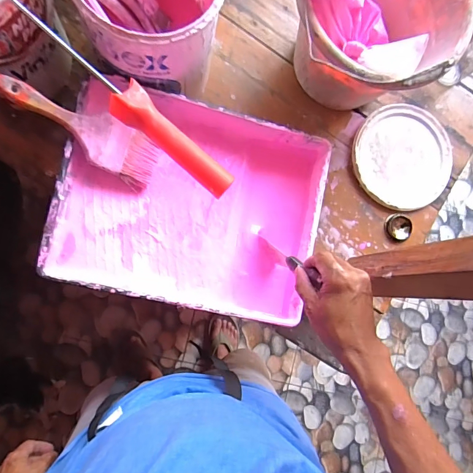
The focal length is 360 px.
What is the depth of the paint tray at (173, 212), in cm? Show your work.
Opposite edges: (56, 181), (316, 235)
True span ≈ 38.4 cm
Span in pixels = √((316 − 56)² + (235 − 181)²) = 266 px
Depth = focal length × true span / span in pixels = 360 × 38.4 / 266 = 52.0 cm
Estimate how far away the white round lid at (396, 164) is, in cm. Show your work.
Opposite edges: (402, 103), (402, 212)
True span ≈ 19.0 cm
Span in pixels = 212 − 103 = 109 px
Depth = focal length × true span / span in pixels = 360 × 19.0 / 109 = 62.8 cm
